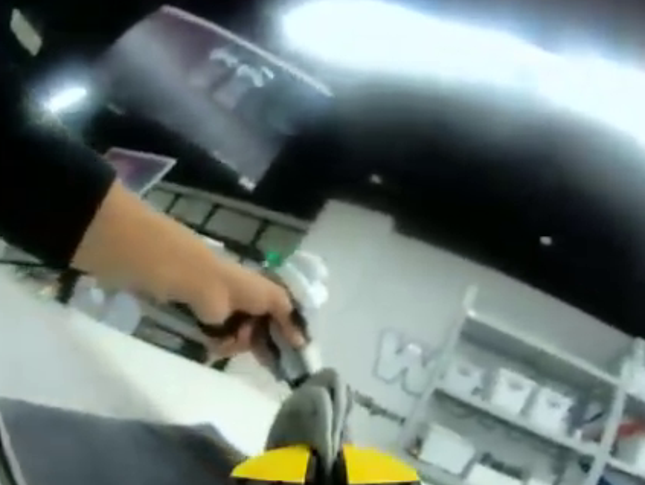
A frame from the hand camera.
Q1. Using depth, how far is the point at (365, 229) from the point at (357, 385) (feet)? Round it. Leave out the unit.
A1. 5

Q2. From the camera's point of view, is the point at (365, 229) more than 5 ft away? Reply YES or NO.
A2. YES

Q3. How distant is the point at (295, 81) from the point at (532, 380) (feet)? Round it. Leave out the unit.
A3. 9

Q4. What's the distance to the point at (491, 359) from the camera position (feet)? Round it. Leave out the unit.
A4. 8

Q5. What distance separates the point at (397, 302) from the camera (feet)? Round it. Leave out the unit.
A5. 10

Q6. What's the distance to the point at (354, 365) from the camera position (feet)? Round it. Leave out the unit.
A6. 9

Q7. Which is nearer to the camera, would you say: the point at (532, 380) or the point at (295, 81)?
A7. point at (295, 81)

